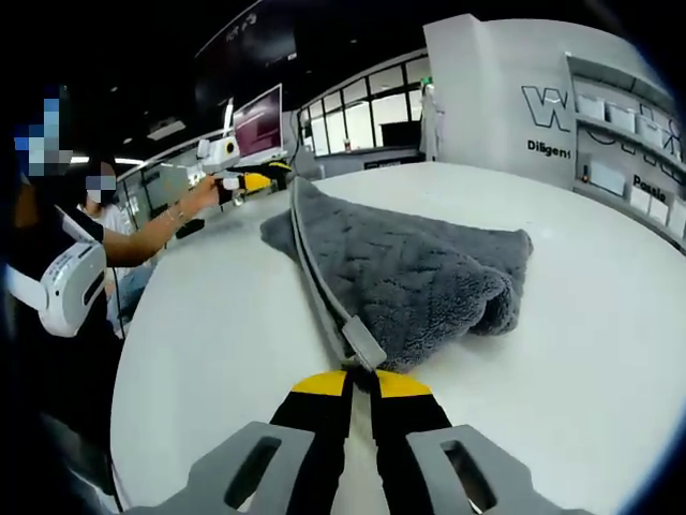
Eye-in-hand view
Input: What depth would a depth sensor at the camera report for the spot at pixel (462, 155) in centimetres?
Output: roughly 220.1 centimetres
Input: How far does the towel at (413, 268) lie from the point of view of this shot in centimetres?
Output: roughly 15.4 centimetres
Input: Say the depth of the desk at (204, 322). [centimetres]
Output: roughly 19.0 centimetres
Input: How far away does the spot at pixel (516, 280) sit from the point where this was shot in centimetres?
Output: roughly 15.8 centimetres
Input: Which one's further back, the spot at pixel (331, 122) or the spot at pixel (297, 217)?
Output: the spot at pixel (331, 122)
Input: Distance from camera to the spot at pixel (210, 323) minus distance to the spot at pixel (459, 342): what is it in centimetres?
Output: roughly 4.6 centimetres
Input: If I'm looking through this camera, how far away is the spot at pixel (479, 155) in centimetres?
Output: roughly 206.5 centimetres
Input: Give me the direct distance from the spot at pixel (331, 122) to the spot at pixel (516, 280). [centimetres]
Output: roughly 618.1 centimetres
